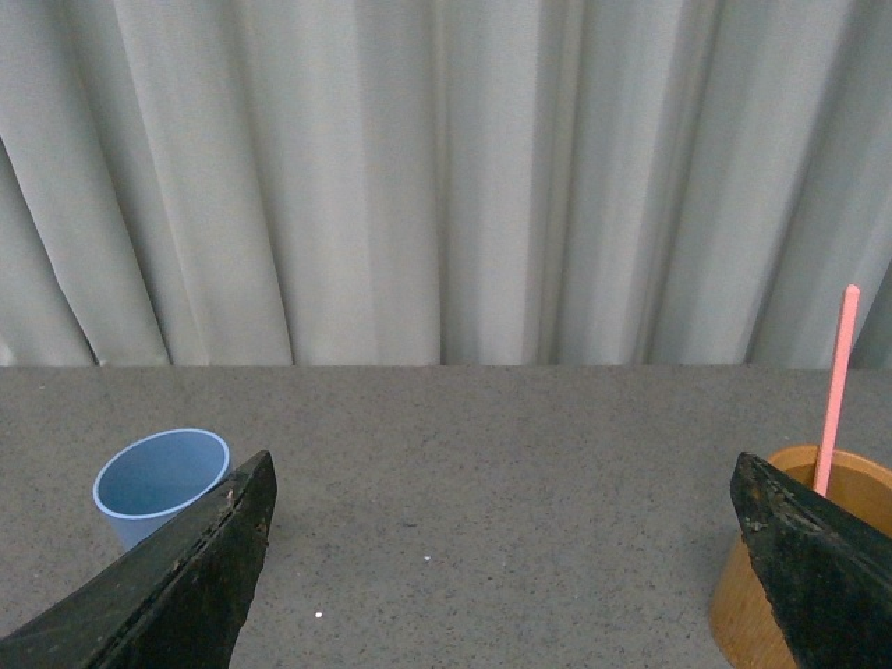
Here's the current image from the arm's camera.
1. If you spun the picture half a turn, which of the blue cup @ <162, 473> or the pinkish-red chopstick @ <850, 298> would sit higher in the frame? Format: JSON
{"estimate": "the blue cup"}
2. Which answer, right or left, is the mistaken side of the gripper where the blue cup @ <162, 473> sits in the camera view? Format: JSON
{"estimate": "right"}
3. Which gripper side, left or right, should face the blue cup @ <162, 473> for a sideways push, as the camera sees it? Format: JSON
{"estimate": "left"}
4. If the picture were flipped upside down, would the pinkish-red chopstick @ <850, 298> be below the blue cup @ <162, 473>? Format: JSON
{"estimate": "yes"}
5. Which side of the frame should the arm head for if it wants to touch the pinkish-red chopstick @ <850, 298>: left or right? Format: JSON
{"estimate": "right"}
